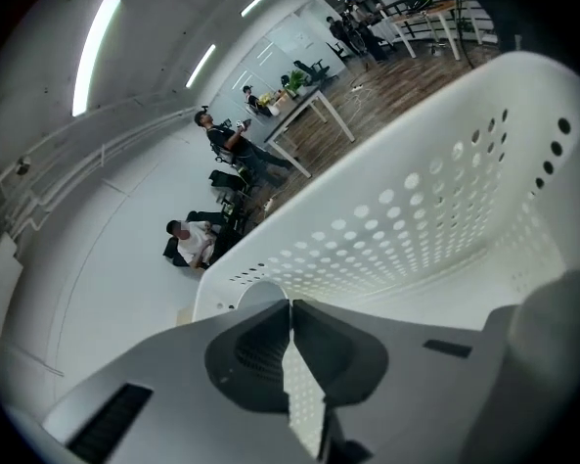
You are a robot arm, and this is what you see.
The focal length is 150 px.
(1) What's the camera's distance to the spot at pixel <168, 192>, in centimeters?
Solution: ~219.3 centimeters
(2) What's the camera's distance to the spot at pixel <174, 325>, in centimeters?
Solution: ~141.0 centimeters
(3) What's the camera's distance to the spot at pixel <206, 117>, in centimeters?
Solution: ~149.7 centimeters
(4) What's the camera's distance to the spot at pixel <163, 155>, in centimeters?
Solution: ~237.0 centimeters
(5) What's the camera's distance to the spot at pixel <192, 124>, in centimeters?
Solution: ~346.1 centimeters
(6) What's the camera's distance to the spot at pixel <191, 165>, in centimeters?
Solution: ~283.5 centimeters
